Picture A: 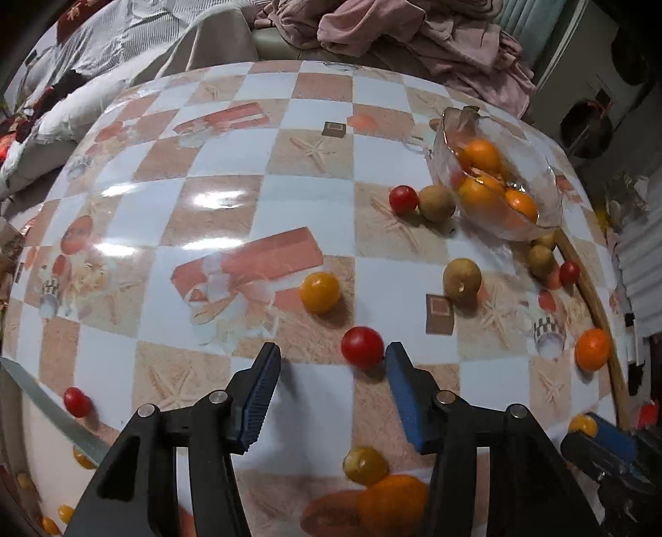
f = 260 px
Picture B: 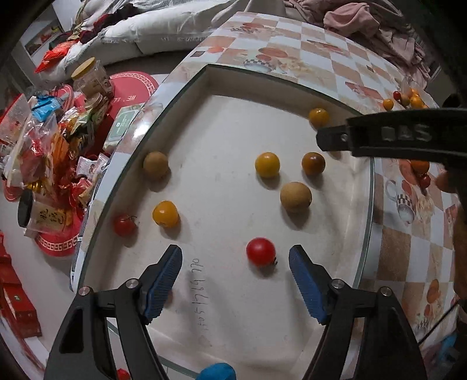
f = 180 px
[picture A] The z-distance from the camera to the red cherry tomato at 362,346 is 12.0 centimetres.
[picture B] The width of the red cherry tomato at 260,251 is 2.1 centimetres.
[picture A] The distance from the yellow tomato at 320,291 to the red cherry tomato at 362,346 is 3.4 centimetres.
